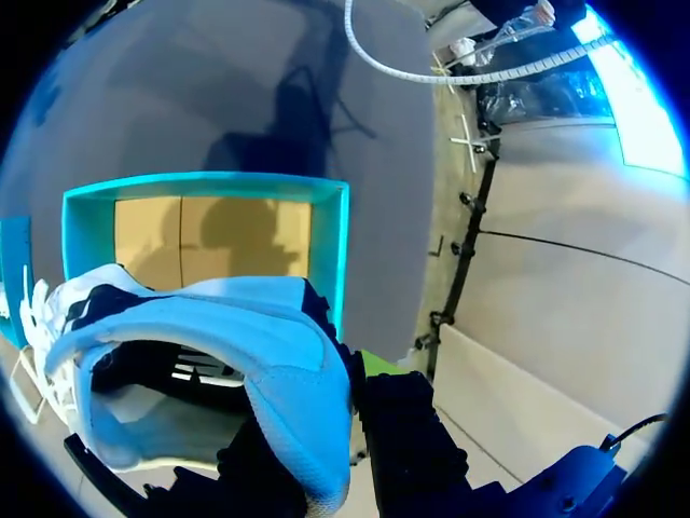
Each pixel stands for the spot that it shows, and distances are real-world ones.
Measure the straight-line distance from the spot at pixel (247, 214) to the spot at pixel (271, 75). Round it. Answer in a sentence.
The distance separating the spot at pixel (247, 214) and the spot at pixel (271, 75) is roughly 25 cm.
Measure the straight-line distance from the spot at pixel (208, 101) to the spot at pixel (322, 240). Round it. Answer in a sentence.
The distance separating the spot at pixel (208, 101) and the spot at pixel (322, 240) is roughly 31 cm.
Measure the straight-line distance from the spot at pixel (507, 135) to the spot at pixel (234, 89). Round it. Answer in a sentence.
The distance separating the spot at pixel (507, 135) and the spot at pixel (234, 89) is roughly 193 cm.
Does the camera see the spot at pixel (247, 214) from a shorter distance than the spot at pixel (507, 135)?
yep
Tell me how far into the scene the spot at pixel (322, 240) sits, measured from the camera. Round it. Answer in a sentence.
Along the camera's viewing axis, the spot at pixel (322, 240) is 29 cm out.
